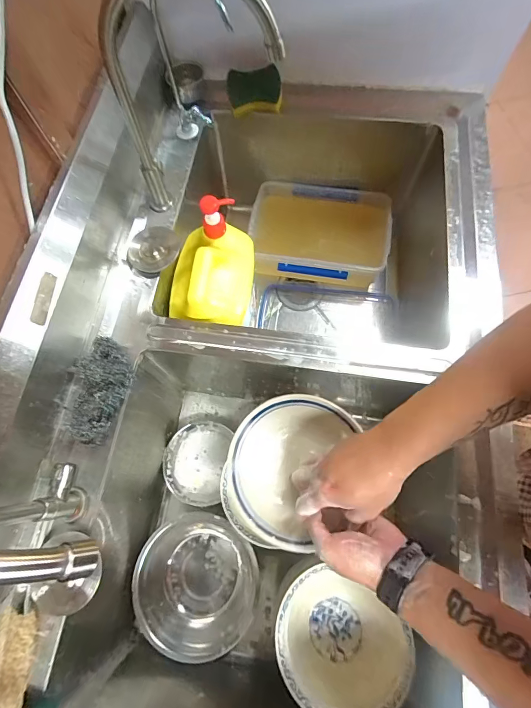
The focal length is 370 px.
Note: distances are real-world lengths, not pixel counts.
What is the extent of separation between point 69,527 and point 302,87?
32.41 inches

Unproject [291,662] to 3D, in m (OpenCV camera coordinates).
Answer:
(0.035, 0.423, 0.530)

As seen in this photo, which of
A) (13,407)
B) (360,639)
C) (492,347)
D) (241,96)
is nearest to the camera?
(492,347)

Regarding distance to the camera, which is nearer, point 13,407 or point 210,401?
point 13,407

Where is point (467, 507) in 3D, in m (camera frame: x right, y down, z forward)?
(0.245, 0.186, 0.465)

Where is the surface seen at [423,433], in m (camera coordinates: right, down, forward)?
(0.153, 0.075, 0.366)

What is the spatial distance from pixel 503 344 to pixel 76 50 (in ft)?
2.27

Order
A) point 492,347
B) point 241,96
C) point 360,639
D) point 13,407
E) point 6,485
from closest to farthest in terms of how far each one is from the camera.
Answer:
point 492,347 < point 13,407 < point 6,485 < point 360,639 < point 241,96

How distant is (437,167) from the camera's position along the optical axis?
72.9 cm

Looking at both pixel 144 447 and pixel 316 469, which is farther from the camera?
pixel 144 447

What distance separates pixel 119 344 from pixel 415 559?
17.99 inches

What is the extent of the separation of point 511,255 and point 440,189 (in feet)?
3.01

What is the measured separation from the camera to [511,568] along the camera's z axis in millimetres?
443

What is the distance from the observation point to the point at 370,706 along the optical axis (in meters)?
0.52

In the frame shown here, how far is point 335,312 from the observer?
82.9 cm

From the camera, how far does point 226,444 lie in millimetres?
744

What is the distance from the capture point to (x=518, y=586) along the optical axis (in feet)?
1.43

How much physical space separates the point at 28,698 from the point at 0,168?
0.59 m

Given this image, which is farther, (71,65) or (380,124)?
(380,124)

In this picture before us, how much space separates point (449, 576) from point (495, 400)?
0.572 ft

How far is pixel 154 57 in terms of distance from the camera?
0.63 meters

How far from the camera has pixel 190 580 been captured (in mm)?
696

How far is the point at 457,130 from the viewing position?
639 millimetres
